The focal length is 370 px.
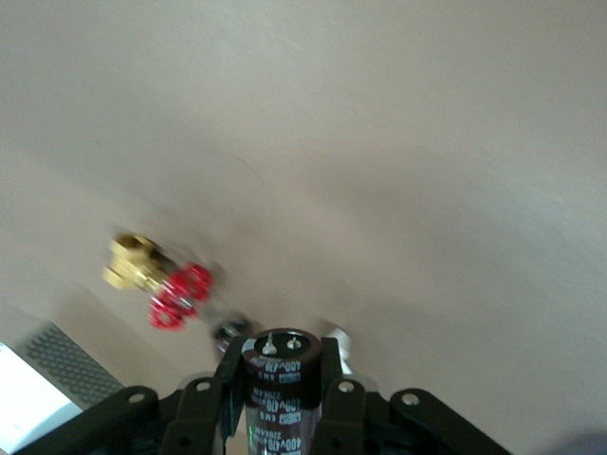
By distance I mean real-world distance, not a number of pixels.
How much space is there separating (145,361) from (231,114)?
22.0cm

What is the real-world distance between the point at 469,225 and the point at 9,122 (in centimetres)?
33.1

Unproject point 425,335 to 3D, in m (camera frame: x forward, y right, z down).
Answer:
(0.272, 0.088, 0.077)

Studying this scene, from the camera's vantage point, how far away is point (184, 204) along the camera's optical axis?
0.26 m

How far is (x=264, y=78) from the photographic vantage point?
23.2 cm

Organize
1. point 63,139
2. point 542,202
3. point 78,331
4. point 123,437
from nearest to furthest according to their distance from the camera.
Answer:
point 123,437 → point 542,202 → point 63,139 → point 78,331

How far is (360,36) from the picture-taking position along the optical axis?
0.715 feet

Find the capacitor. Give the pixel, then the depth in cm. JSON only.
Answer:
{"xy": [281, 380], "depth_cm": 12.5}

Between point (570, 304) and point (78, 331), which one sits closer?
point (570, 304)

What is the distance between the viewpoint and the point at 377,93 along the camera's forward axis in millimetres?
227

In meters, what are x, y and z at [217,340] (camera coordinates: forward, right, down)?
(0.271, -0.066, 0.081)

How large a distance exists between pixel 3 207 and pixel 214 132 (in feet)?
0.61

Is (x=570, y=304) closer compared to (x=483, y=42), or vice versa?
(x=483, y=42)

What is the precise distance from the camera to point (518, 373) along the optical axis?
0.895ft

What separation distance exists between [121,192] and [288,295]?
0.472 ft

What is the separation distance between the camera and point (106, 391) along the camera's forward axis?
31.1 centimetres

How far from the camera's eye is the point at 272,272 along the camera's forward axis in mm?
272

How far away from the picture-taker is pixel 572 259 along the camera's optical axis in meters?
0.24
